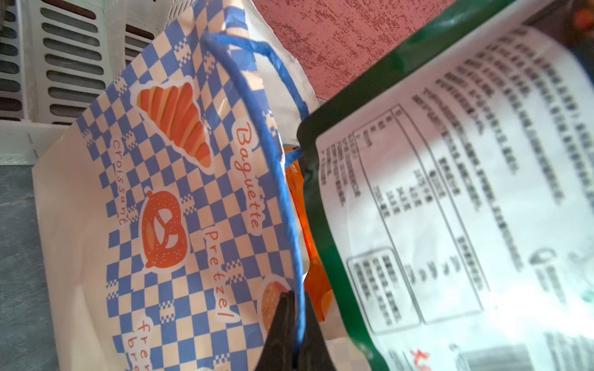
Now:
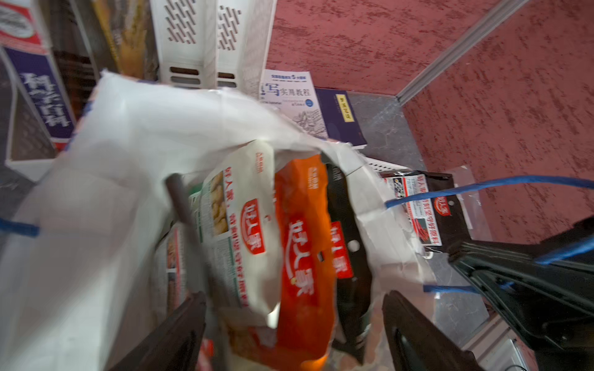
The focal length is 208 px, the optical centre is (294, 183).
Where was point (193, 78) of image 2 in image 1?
[84, 22]
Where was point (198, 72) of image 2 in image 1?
[94, 16]
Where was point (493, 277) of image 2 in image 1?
moved
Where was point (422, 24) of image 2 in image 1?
[360, 39]
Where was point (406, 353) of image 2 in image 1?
on the gripper
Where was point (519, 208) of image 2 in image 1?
hidden
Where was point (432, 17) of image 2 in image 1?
[368, 34]
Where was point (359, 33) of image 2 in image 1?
[306, 29]
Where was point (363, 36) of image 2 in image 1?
[309, 34]
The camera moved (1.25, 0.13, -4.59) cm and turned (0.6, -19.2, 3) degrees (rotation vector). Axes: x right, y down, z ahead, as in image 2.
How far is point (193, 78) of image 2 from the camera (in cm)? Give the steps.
Same point in image 1: (84, 22)
Lens distortion: small, but non-square pixels can throw off triangulation
Depth by eye ≈ 45.7 cm
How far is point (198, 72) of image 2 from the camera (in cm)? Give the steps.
Same point in image 1: (94, 16)
Lens distortion: small, but non-square pixels can throw off triangulation
Depth by eye ≈ 46.7 cm
